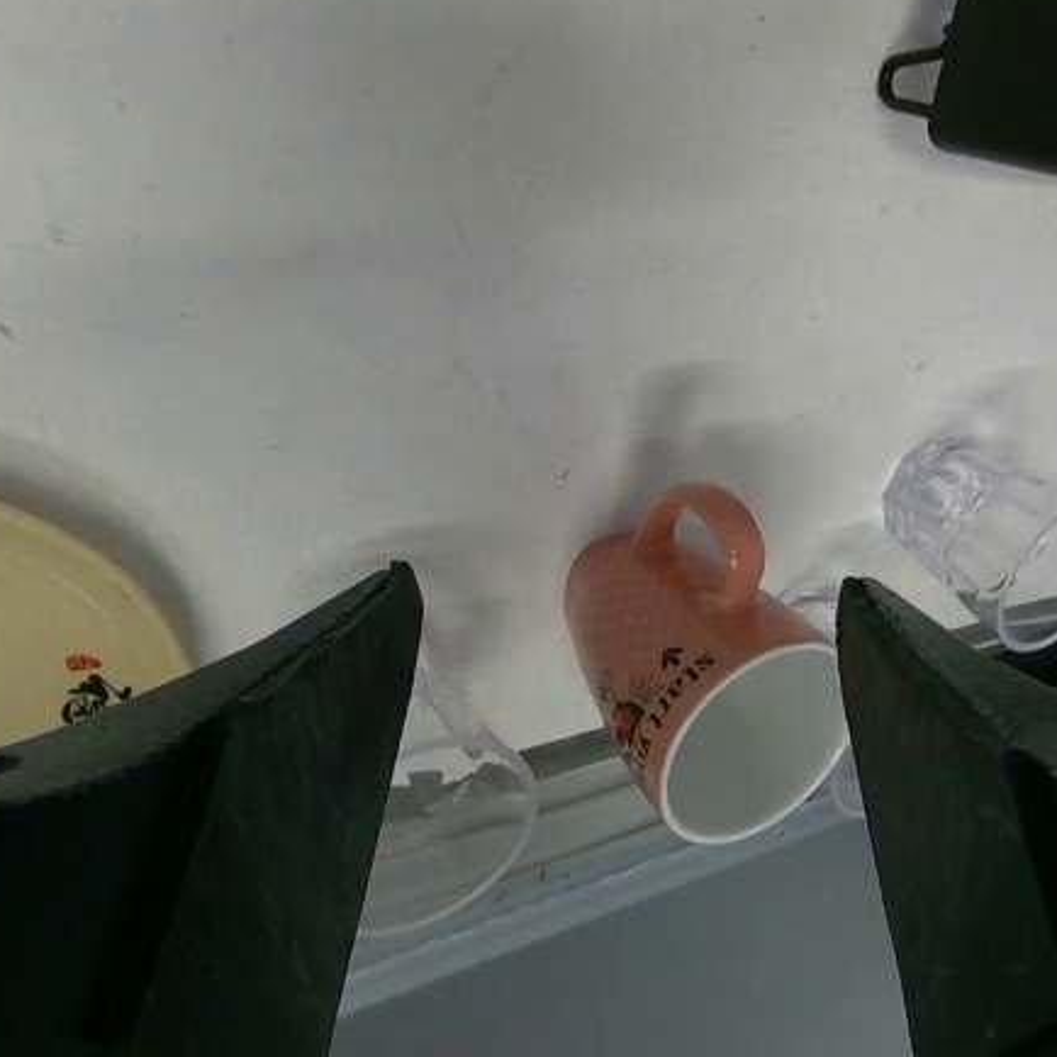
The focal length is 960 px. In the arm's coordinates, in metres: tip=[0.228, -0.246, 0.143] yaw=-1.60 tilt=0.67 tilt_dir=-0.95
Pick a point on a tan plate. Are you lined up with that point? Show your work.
Tan plate: at (20, 632)
Going straight down, the gripper lands at: (375, 338)
Error right in the picture ≈ -0.096 m
Error up in the picture ≈ -0.057 m
Picture right, in the arm's axes = (cos(yaw), sin(yaw)) = (cos(-1.60), sin(-1.60)) = (-0.029, -1.000)
Picture up, in the arm's axes = (-sin(yaw), cos(yaw)) = (1.000, -0.029)
Move = error right * picture right + error up * picture up = -0.096 * (-0.029, -1.000) + (-0.057) * (1.000, -0.029) = (-0.054, 0.098) m
Goal = tip + move = (0.228, -0.246) + (-0.054, 0.098) = (0.174, -0.148) m
Length of the move = sqrt((-0.054)^2 + 0.098^2) = 0.112 m
Lined up (within 0.02 m)? 0.112 >= 0.02, so no
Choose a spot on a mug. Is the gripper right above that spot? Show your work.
Mug: at (712, 680)
Going straight down, the gripper lands at: (375, 338)
Error right in the picture ≈ 0.051 m
Error up in the picture ≈ -0.077 m
Picture right, in the arm's axes = (cos(yaw), sin(yaw)) = (cos(-1.60), sin(-1.60)) = (-0.029, -1.000)
Picture up, in the arm's axes = (-sin(yaw), cos(yaw)) = (1.000, -0.029)
Move = error right * picture right + error up * picture up = 0.051 * (-0.029, -1.000) + (-0.077) * (1.000, -0.029) = (-0.078, -0.049) m
Goal = tip + move = (0.228, -0.246) + (-0.078, -0.049) = (0.150, -0.295) m
Length of the move = sqrt((-0.078)^2 + (-0.049)^2) = 0.092 m
Lined up (within 0.02 m)? 0.092 >= 0.02, so no
